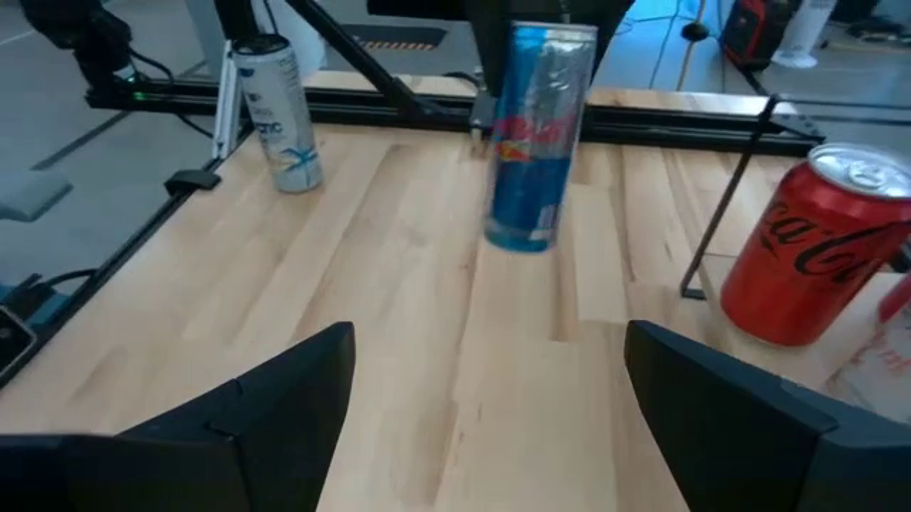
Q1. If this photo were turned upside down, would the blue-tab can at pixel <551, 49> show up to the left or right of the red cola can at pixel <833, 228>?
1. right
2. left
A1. 1.

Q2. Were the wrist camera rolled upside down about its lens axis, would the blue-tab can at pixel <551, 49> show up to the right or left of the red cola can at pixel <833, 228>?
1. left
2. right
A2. 2.

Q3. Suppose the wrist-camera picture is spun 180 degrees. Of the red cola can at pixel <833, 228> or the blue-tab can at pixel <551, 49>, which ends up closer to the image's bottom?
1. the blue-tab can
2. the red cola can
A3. 1.

